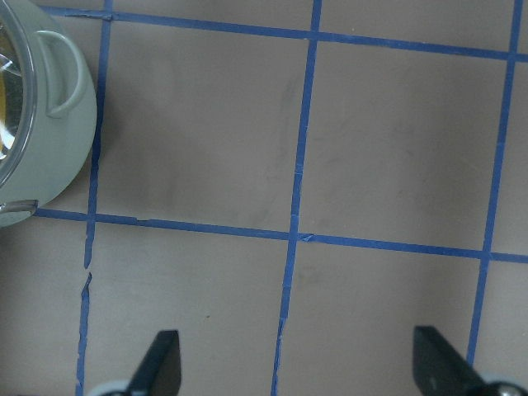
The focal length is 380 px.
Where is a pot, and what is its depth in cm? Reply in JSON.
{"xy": [48, 109], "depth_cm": 33.1}
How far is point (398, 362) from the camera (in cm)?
47.6
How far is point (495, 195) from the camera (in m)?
0.460
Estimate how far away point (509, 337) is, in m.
0.474
